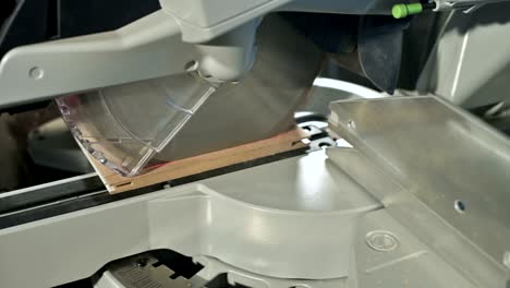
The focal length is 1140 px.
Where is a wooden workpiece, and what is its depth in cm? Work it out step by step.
Location: (203, 163)
Edge pixels: (105, 182), (307, 136)
Size in pixels = √((307 - 105)² + (182 - 136)²) = 207 px
Actual size ≈ 23.9 cm
Depth = focal length × actual size / size in pixels = 1140 × 23.9 / 207 = 131.6 cm
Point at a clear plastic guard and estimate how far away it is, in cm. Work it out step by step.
Location: (133, 118)
Edge pixels: (75, 136), (214, 91)
Size in pixels = √((214 - 75)² + (136 - 91)²) = 146 px
Actual size ≈ 16.1 cm
Depth = focal length × actual size / size in pixels = 1140 × 16.1 / 146 = 125.7 cm
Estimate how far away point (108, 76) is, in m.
1.15
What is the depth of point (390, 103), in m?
1.33
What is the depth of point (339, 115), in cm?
131.9
